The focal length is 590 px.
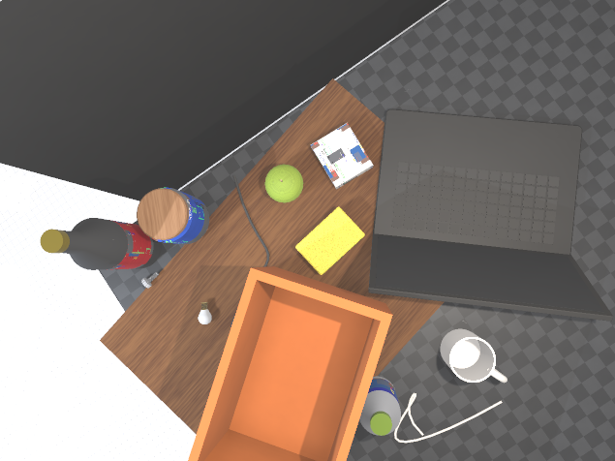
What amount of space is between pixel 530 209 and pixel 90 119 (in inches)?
30.33

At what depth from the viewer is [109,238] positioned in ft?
2.75

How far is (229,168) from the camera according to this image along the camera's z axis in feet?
3.39

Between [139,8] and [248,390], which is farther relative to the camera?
[248,390]

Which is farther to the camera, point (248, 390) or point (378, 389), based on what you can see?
point (248, 390)

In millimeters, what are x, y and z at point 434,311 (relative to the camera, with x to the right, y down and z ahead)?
(213, 136, 988)

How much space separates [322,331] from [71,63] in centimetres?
57.3

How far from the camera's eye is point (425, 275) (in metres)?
0.86

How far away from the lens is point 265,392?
3.293 feet

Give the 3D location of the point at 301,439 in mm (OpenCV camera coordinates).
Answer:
(-10, 352, 994)

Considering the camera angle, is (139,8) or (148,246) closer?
(139,8)

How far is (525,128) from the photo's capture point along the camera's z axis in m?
0.98

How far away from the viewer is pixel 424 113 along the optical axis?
39.18 inches

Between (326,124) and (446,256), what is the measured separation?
307mm

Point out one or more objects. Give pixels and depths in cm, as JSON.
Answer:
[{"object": "jar", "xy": [172, 216], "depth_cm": 90.4}, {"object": "bottle", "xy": [104, 245], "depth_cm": 82.9}, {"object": "laptop", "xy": [479, 214], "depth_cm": 97.8}]

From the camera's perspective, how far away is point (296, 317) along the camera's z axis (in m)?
1.01

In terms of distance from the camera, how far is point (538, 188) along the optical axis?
38.23 inches

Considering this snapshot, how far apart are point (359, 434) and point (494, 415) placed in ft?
0.73
